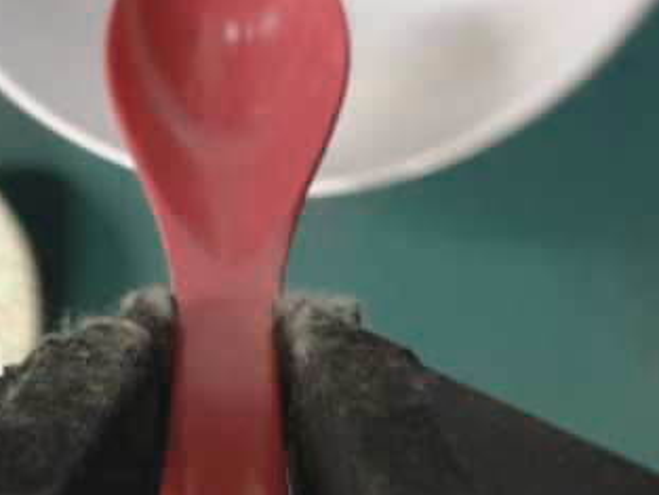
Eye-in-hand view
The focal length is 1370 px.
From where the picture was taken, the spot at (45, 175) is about 32 centimetres away.
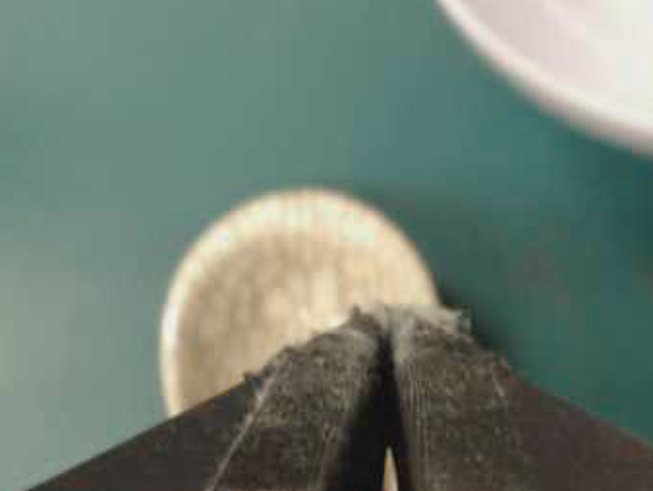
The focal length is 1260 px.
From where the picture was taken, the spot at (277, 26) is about 36 centimetres away.
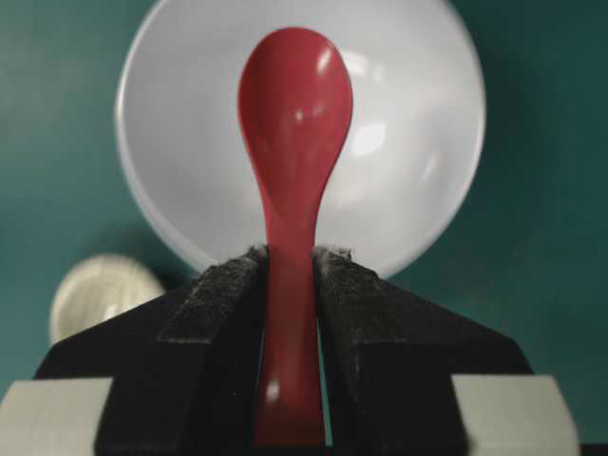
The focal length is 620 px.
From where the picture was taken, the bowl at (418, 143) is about 29 centimetres away.
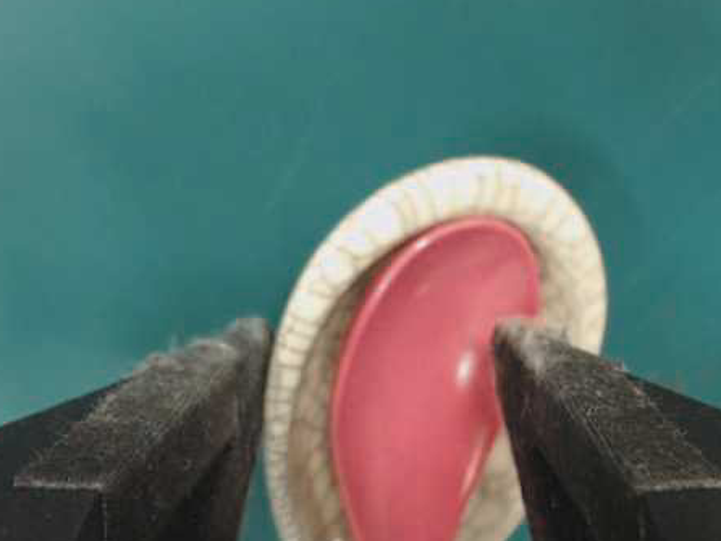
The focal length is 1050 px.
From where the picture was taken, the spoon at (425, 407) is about 18 centimetres away.
